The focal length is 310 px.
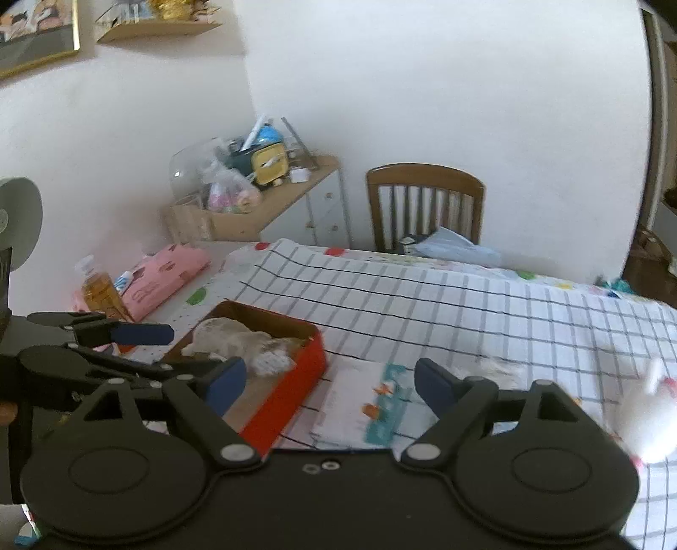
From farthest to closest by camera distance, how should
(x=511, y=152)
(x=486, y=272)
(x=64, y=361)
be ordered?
(x=511, y=152) > (x=486, y=272) > (x=64, y=361)

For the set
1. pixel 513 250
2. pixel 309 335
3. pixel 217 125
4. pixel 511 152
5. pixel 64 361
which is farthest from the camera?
pixel 513 250

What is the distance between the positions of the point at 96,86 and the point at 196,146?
0.389 metres

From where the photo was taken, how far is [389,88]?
961 mm

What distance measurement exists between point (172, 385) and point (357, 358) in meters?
0.359

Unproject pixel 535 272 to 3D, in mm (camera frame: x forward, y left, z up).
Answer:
(1138, -865, 71)

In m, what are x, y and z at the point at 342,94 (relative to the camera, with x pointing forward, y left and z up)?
(1.037, -0.042, 0.736)

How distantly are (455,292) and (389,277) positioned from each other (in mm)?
123

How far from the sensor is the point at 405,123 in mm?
1021

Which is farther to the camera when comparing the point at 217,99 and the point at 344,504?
the point at 217,99

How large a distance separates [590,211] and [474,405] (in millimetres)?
1305

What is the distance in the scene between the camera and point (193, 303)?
0.590 metres

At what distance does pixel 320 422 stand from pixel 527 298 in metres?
0.387

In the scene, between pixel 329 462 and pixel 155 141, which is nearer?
pixel 329 462

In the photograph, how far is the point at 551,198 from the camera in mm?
943

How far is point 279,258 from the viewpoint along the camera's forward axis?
63.8 centimetres

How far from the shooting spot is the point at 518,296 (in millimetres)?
464

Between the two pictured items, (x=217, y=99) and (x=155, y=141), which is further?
(x=217, y=99)

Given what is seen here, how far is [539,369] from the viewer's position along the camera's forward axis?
34.5 cm

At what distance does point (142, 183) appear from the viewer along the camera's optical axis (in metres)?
0.780

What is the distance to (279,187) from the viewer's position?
3.420 feet

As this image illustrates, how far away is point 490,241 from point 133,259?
128.1 cm

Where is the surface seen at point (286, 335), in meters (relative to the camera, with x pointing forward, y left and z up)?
(0.444, 0.064, -0.066)
